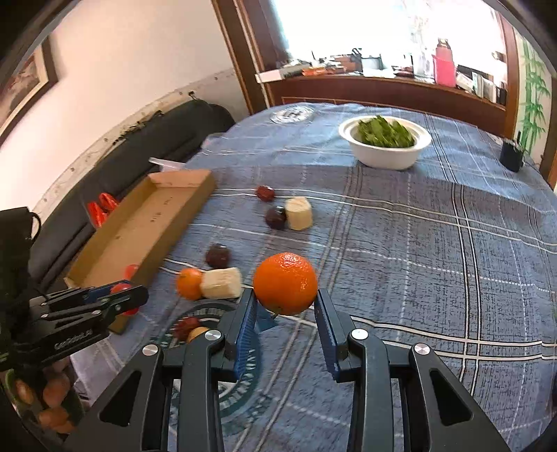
### How much further from the lens than pixel [323, 197] is pixel [342, 114] in inches? Reply in plain English.
8.2 inches more distance.

### How much further from the lens than pixel [343, 360] is pixel [375, 193] in inches? Reply in plain English.
7.8 inches more distance.

### How much further from the lens than pixel [340, 302] is pixel [248, 199] in inches? Reply in plain English.
5.4 inches more distance.

### How far from the camera would you say pixel [277, 303] is in inches? Reply in plain English.
Roughly 4.2 inches.

### need distance pixel [248, 199] to pixel [277, 303]
Give it in inches. Reply in plain English.
Around 9.3 inches, point to point.

